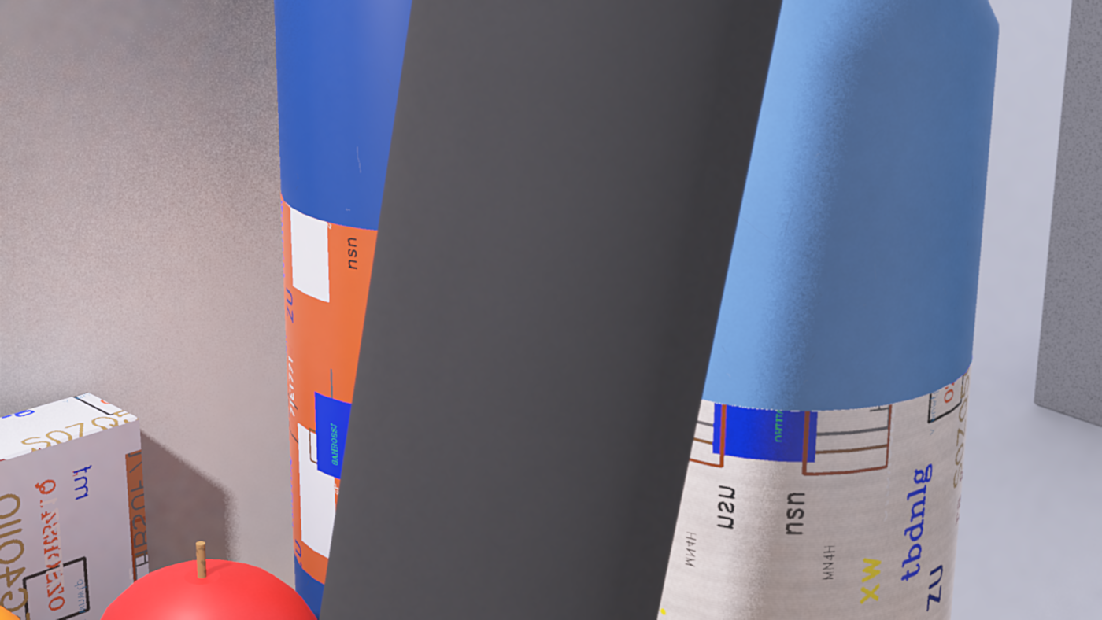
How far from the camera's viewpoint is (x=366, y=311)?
1.073 feet

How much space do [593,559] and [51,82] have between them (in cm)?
33.8

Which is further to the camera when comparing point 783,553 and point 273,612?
point 273,612

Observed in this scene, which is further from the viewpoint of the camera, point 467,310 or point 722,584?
point 722,584

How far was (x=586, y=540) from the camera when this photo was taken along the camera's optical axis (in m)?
0.317

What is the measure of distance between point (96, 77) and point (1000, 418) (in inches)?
80.28

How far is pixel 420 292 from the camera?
0.311 m

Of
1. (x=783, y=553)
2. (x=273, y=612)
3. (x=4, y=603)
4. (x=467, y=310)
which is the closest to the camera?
(x=467, y=310)

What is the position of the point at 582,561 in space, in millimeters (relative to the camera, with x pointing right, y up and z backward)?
(5, -39, -318)

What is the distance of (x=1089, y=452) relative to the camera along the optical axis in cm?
241.8

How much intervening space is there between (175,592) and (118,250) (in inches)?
4.74

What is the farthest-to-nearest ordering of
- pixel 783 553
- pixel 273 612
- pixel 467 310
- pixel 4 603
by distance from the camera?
pixel 4 603 → pixel 273 612 → pixel 783 553 → pixel 467 310

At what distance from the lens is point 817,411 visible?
1.459 feet

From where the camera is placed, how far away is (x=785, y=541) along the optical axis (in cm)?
45.5

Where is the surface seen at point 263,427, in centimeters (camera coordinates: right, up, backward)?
(-9.4, -3.8, -67.0)

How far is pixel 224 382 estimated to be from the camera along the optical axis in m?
0.658

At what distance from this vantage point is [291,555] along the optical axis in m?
0.689

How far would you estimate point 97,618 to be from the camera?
0.623m

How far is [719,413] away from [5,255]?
0.259 m

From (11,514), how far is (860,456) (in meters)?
0.266

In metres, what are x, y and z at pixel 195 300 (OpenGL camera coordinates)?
(-0.112, 0.003, -0.644)

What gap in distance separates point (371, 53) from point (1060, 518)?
1.827 meters
